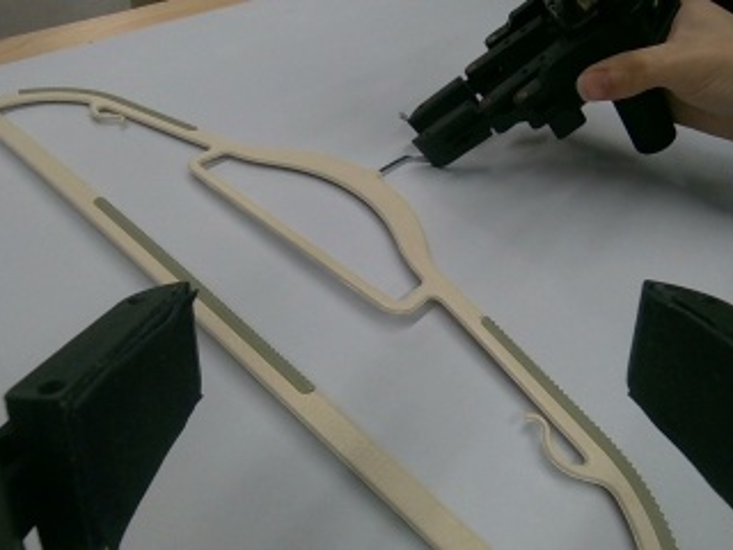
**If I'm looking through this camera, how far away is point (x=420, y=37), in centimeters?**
42.4 cm.

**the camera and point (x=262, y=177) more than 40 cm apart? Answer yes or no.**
No.

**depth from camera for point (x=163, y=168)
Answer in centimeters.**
27.5 cm.

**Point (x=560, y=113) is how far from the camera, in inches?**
10.3 in.

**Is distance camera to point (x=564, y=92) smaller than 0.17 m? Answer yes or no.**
No.

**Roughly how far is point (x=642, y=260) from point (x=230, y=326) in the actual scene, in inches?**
8.1 in.

